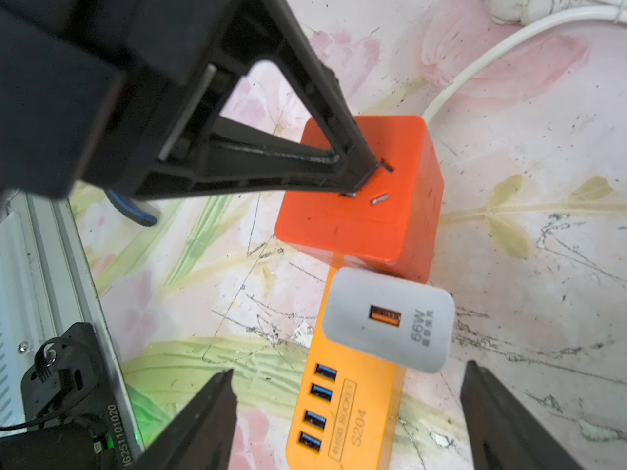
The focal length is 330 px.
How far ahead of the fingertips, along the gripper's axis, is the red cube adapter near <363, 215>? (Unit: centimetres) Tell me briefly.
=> About 6cm along the axis.
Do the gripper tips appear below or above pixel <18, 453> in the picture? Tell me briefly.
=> In the picture, the gripper tips are above pixel <18, 453>.
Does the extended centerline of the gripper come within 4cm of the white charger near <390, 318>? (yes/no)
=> yes
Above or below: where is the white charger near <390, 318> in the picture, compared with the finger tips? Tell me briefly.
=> In the picture, the white charger near <390, 318> is above the finger tips.
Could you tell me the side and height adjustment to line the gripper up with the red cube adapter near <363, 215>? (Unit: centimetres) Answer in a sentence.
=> Adjust 1cm to the right and 2cm up.
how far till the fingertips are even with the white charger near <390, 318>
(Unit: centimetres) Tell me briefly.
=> Around 3cm forward.
